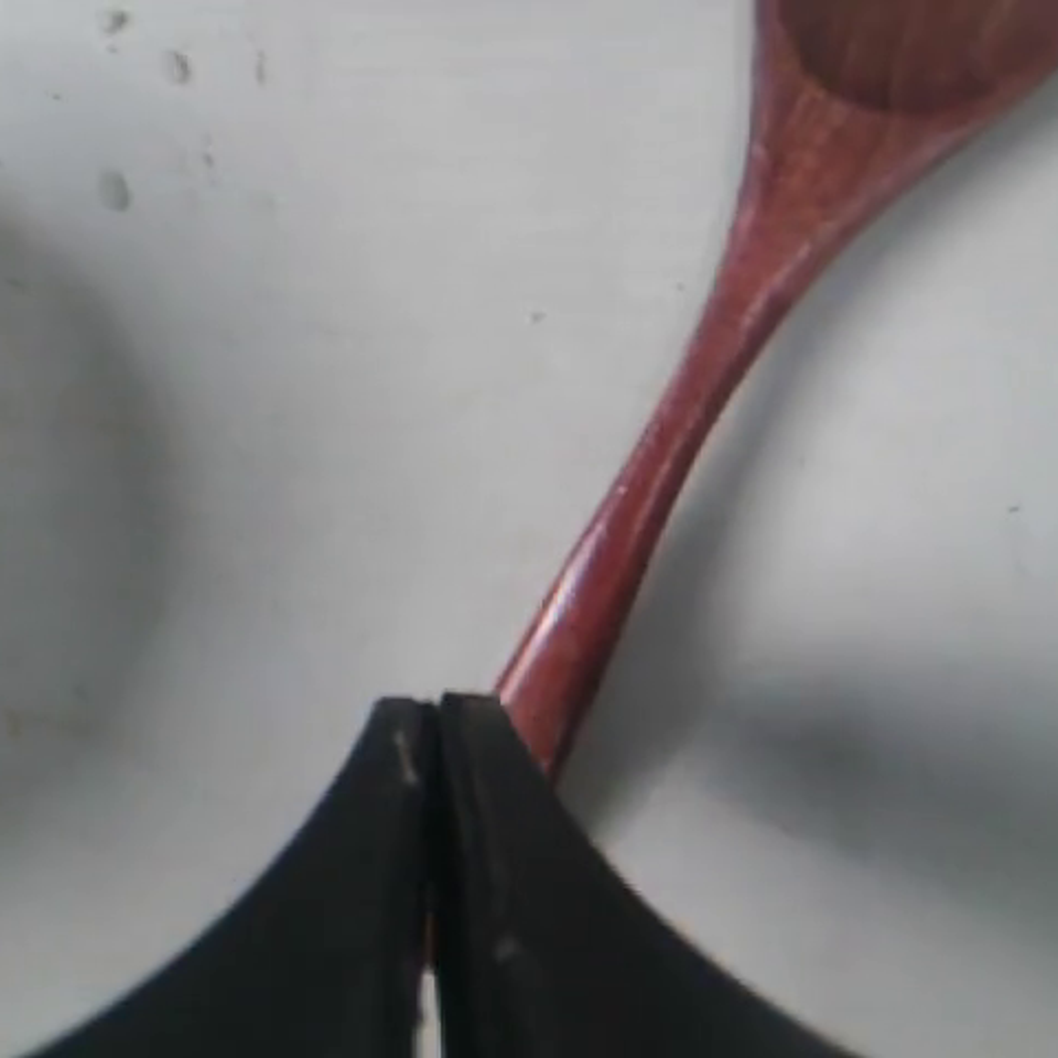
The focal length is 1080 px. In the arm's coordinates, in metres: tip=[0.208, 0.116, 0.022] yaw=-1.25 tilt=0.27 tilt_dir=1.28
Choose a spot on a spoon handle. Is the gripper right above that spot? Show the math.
Spoon handle: at (668, 452)
Going straight down, the gripper lands at: (493, 659)
Gap right in the picture ≈ 0.022 m
Gap up in the picture ≈ 0.032 m
Picture right, in the arm's axes = (cos(yaw), sin(yaw)) = (cos(-1.25), sin(-1.25)) = (0.315, -0.949)
Picture up, in the arm's axes = (-sin(yaw), cos(yaw)) = (0.949, 0.315)
Move = gap right × picture right + gap up × picture up = 0.022 × (0.315, -0.949) + 0.032 × (0.949, 0.315) = (0.037, -0.011) m
New position = tip + move = (0.208, 0.116) + (0.037, -0.011) = (0.245, 0.105) m
Distance to move = √(0.037² + (-0.011)²) = 0.039 m
Lined up (within 0.02 m)? 0.039 ≥ 0.02, so no
